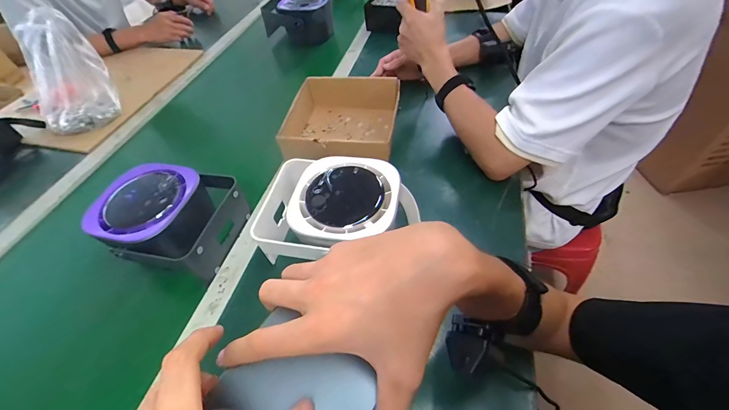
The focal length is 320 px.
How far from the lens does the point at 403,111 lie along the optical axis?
2.264ft

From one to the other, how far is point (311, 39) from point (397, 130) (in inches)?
19.80

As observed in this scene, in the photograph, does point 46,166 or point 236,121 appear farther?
point 236,121

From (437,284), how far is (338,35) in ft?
4.765

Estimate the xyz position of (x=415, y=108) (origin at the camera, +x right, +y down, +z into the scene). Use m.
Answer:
(0.109, -0.207, 0.685)

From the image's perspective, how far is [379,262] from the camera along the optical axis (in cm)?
19.1

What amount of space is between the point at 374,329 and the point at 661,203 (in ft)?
5.007

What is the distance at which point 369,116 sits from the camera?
672 millimetres

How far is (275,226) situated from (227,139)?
0.775 m

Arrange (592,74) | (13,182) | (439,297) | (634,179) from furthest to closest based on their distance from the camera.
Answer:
1. (634,179)
2. (13,182)
3. (592,74)
4. (439,297)

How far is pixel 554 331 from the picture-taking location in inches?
11.98

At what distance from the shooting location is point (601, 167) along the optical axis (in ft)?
1.903

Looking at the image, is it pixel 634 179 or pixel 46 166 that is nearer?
pixel 46 166

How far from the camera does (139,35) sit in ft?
3.145

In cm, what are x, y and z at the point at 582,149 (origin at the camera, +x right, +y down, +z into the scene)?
(37.9, -9.7, 55.5)

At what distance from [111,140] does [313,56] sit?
0.599m

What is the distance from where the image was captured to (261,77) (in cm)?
101.6

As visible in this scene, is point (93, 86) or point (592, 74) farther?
point (93, 86)

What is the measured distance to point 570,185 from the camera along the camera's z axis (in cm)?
63.0

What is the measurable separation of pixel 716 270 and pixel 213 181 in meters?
1.728

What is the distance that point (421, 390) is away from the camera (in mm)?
362

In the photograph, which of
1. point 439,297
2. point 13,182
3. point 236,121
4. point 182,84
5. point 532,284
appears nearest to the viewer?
point 439,297

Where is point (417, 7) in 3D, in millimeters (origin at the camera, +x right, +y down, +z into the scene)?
(93, -347, 558)
